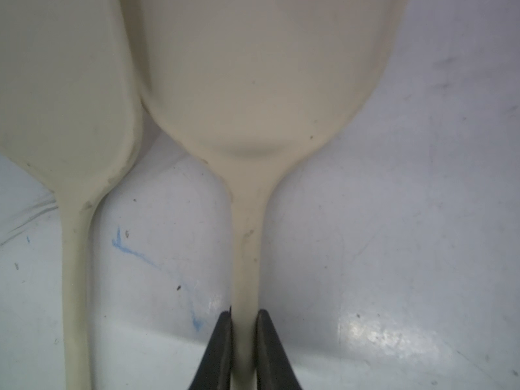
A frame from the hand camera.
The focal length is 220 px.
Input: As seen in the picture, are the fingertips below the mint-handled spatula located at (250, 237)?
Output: yes
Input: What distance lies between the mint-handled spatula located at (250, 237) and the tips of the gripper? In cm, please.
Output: 3.6cm
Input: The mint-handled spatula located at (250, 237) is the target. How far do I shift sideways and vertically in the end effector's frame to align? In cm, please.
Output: right: 0.6cm, then up: 3.4cm
